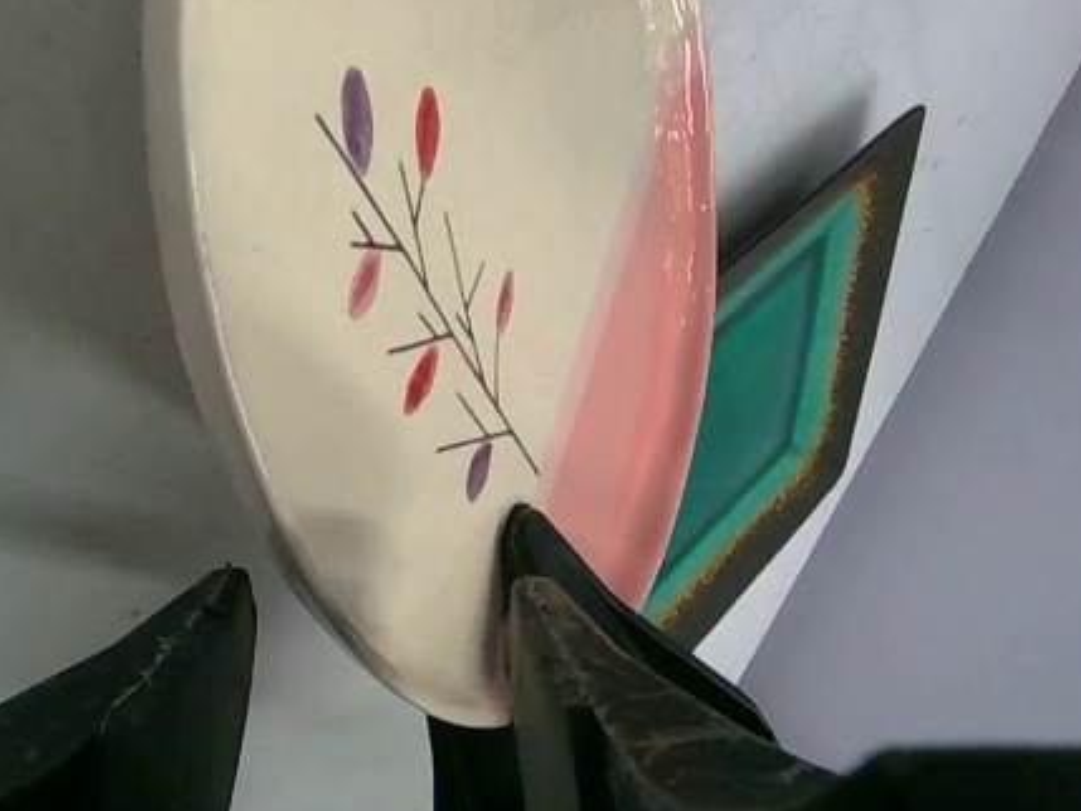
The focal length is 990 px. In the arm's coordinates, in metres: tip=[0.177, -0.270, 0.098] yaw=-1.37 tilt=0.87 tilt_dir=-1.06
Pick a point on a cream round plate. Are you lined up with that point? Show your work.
Cream round plate: pixel (429, 134)
Going straight down, the gripper lands at: (352, 577)
Offset right in the image ≈ 0.047 m
Offset up in the image ≈ 0.051 m
Image right, in the arm's axes = (cos(yaw), sin(yaw)) = (cos(-1.37), sin(-1.37)) = (0.199, -0.980)
Image up, in the arm's axes = (-sin(yaw), cos(yaw)) = (0.980, 0.199)
Move = offset right × image right + offset up × image up = 0.047 × (0.199, -0.980) + 0.051 × (0.980, 0.199) = (0.059, -0.036) m
Goal = tip + move = (0.177, -0.270) + (0.059, -0.036) = (0.236, -0.306) m
Distance to move = √(0.059² + (-0.036)²) = 0.069 m
Lined up (within 0.02 m)? 0.069 ≥ 0.02, so no
